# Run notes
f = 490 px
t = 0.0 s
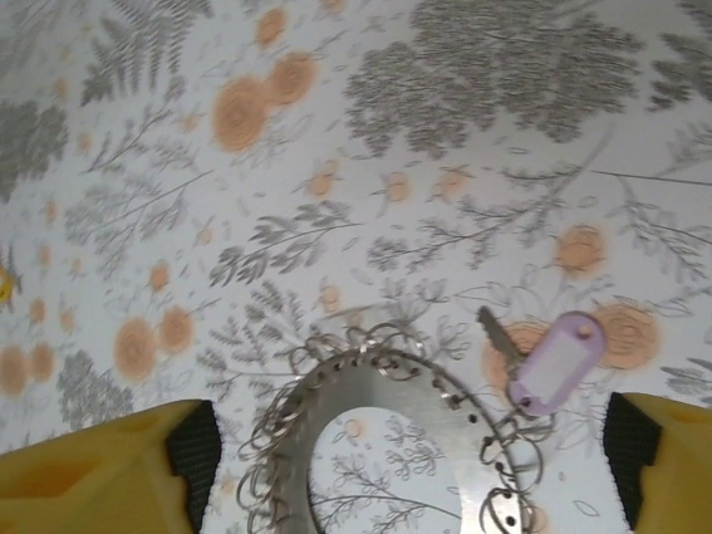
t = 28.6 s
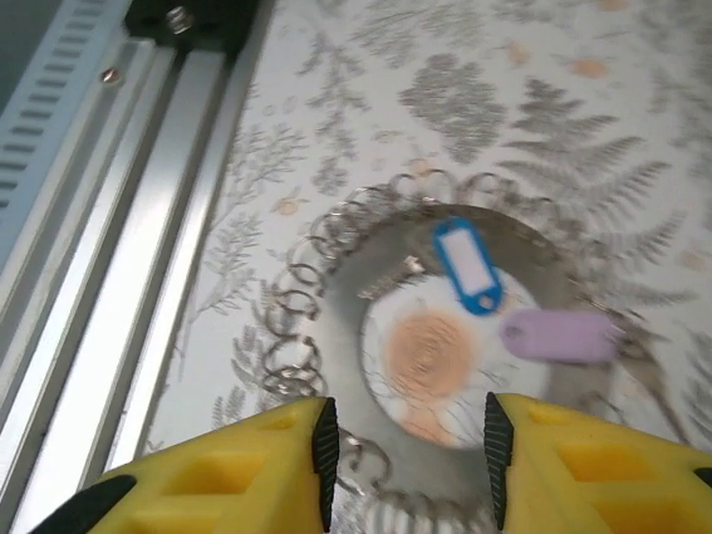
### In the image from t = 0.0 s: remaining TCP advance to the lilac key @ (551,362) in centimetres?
Around 9.8 centimeters

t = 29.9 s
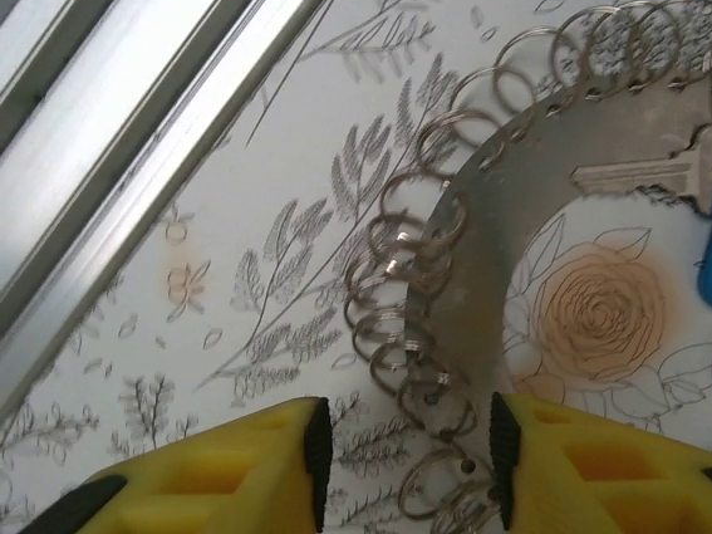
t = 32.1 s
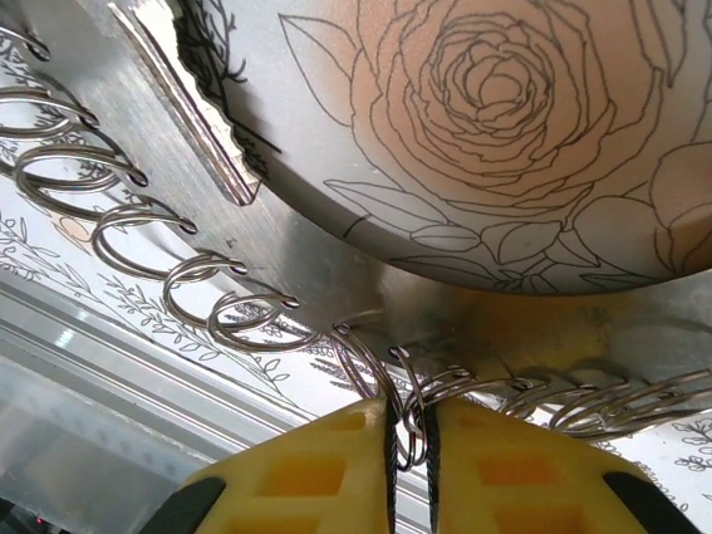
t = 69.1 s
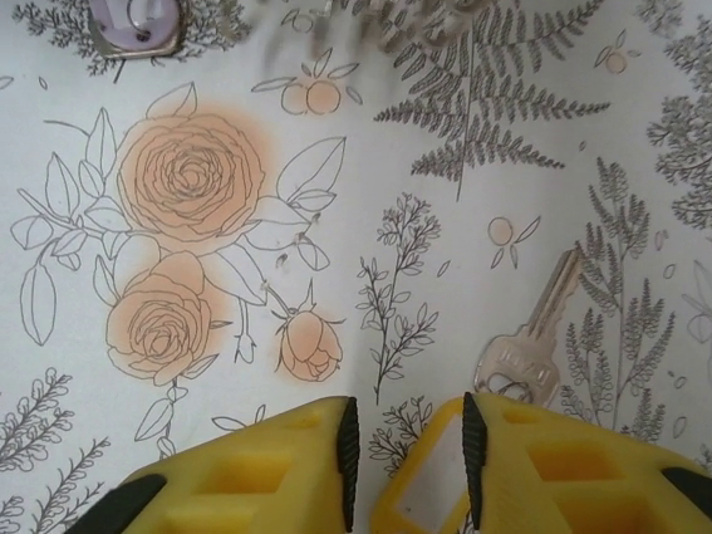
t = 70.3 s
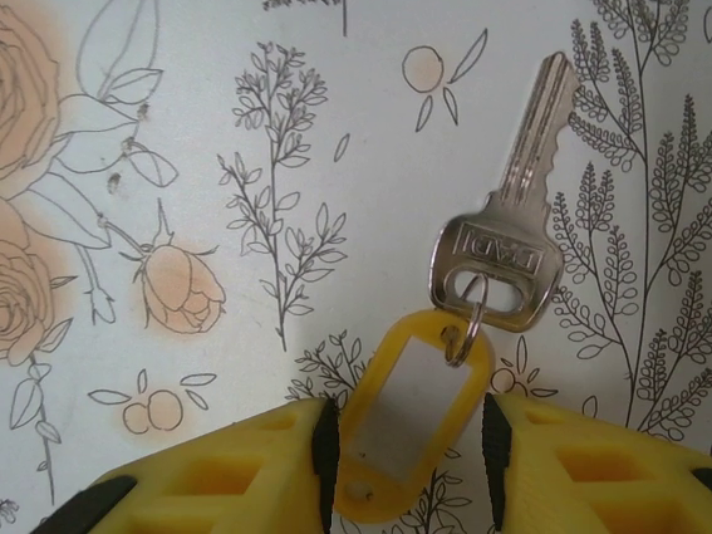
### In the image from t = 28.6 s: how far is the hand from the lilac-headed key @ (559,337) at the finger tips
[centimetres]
Around 14.9 centimeters

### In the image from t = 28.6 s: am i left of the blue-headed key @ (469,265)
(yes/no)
Yes

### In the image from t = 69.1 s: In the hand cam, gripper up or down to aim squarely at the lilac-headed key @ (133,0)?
Up

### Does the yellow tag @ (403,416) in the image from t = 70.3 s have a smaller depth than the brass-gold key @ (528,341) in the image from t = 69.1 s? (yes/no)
Yes

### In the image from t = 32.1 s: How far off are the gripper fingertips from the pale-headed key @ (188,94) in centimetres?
Around 6.8 centimeters

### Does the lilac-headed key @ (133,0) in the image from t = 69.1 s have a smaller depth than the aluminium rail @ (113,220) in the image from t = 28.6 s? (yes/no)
Yes

